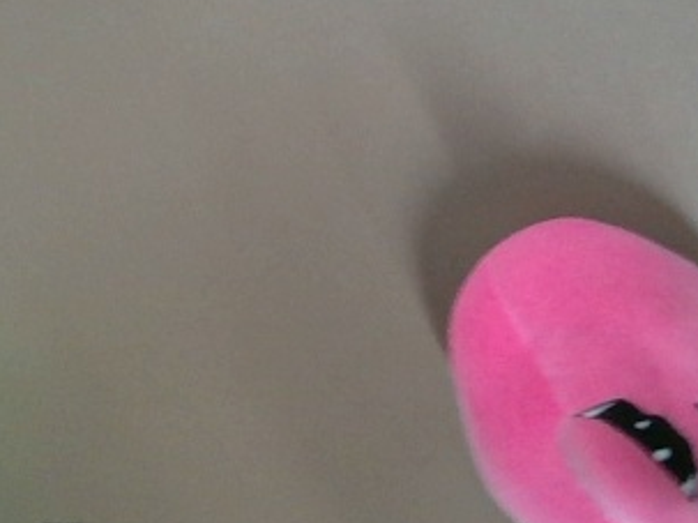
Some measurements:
Prompt: Tell me if the pink toy @ (632, 415) is nearer to the camera than 20cm.
A: Yes B: No
Response: B

Prompt: Q: distance between the pink toy @ (632, 415) and point (607, 254)?
A: 16.2cm B: 7.4cm
Response: B

Prompt: is point (648, 316) closer than 23cm to the camera
A: No B: Yes
Response: A

